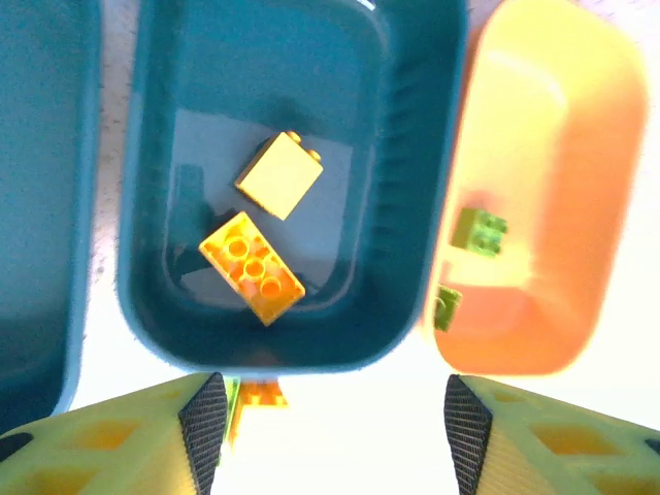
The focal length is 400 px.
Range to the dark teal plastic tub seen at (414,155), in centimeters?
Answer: 25.0 cm from the camera.
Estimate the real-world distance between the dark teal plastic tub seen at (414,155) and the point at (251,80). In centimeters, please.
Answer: The distance is about 11.0 cm.
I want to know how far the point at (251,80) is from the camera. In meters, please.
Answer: 0.243 m.
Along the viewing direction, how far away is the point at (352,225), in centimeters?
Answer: The point at (352,225) sits about 28.0 cm away.
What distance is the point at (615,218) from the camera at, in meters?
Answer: The depth is 0.292 m.
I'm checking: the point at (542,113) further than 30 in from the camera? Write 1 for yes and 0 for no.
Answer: 0
